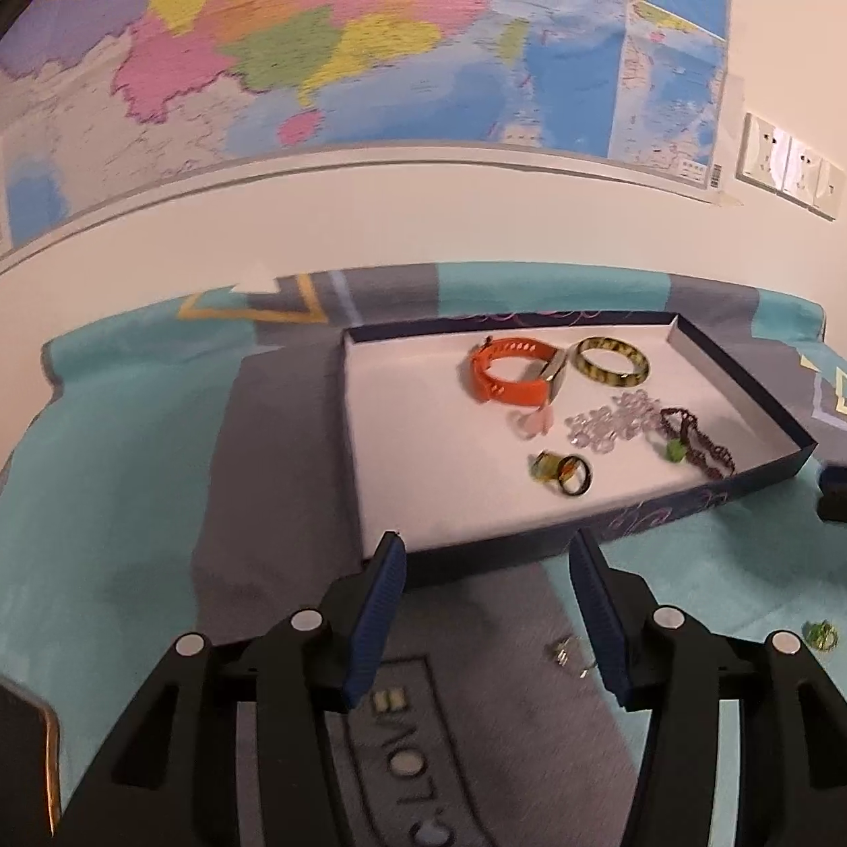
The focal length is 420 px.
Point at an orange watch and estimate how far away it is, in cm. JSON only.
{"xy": [529, 393], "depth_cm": 26.0}
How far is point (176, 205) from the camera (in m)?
0.24
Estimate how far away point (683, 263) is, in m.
0.41
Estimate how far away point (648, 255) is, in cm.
39.7
